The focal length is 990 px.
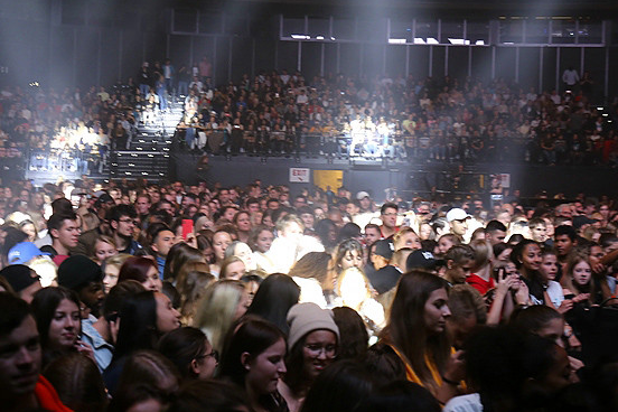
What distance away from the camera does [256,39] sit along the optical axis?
41892 millimetres

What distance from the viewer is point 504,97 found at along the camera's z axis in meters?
36.9

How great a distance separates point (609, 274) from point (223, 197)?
11.0 metres

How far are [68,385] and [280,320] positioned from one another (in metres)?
1.72

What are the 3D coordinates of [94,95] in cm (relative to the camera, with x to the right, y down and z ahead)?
(-773, -397, 3535)

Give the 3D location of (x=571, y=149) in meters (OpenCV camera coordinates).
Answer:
(8.66, -1.88, 32.91)

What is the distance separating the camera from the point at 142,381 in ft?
14.0

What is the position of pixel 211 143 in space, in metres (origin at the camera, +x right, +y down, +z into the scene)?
(-3.20, -2.03, 32.27)

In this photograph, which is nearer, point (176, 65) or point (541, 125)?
point (541, 125)

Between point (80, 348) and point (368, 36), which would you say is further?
point (368, 36)

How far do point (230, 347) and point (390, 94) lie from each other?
1326 inches

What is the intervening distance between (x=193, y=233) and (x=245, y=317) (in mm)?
10612

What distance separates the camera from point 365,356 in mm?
5043

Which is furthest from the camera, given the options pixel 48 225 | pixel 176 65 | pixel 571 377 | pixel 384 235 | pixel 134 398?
pixel 176 65

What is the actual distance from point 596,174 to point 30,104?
18.9m

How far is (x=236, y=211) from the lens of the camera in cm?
1652

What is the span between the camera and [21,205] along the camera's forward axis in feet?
62.7

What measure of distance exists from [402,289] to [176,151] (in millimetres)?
26459

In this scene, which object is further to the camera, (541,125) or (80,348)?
(541,125)

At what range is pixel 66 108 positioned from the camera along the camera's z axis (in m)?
34.0

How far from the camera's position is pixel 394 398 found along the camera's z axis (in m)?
3.87

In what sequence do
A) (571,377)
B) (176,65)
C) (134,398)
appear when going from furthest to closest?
1. (176,65)
2. (571,377)
3. (134,398)

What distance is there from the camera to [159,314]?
20.2ft
